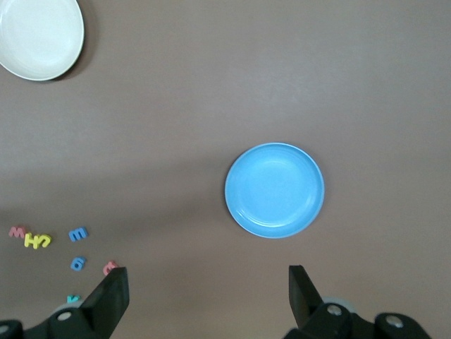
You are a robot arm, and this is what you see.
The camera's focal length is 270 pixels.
How far is the blue plate at (275, 190) laterally from where the fingertips are?
116 millimeters right
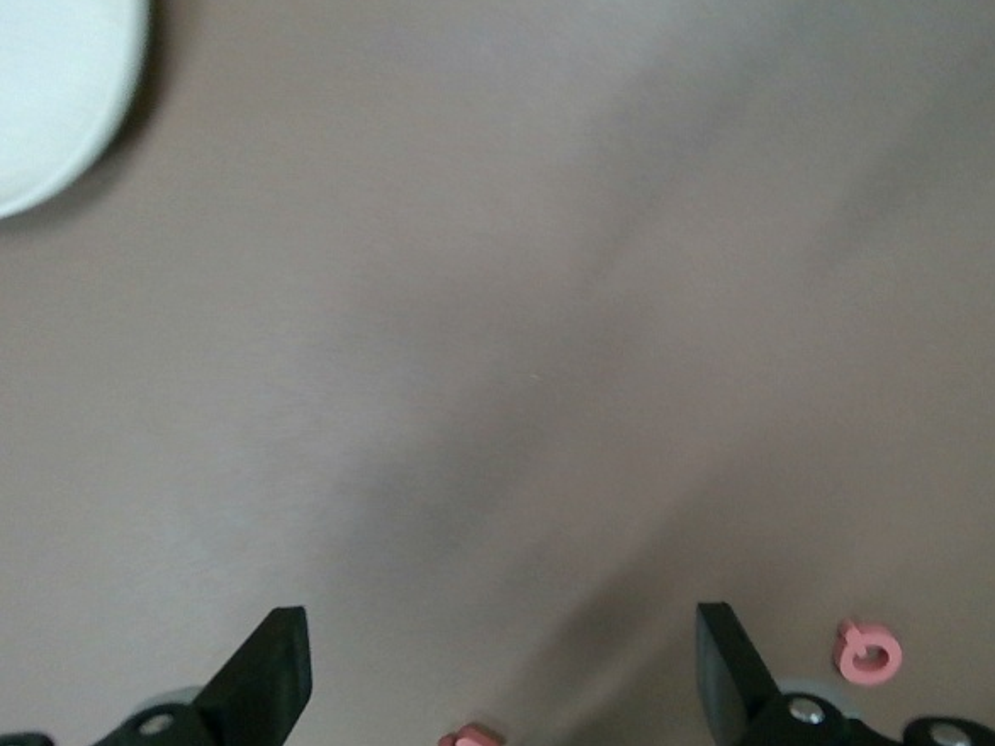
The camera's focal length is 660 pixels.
How far is the cream-beige plate at (51, 68) laterally from where the fingertips are?
184 millimeters left
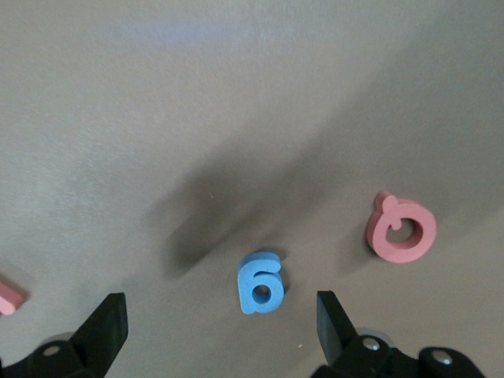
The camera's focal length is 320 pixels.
How far is the blue letter at (261, 284) laterally from where the fingertips are?
21 millimeters right
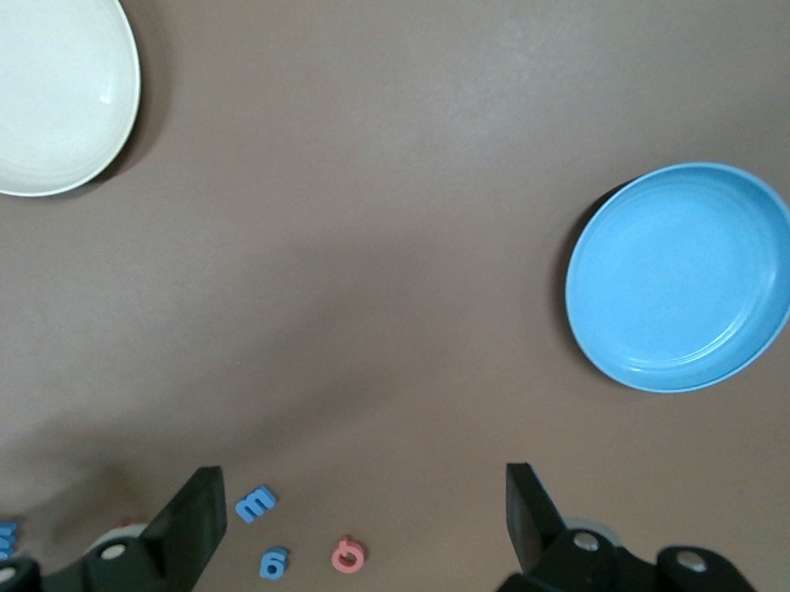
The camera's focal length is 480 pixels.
How far is the blue plate at (679, 278) laterally from where the fingertips are?
263 millimeters right
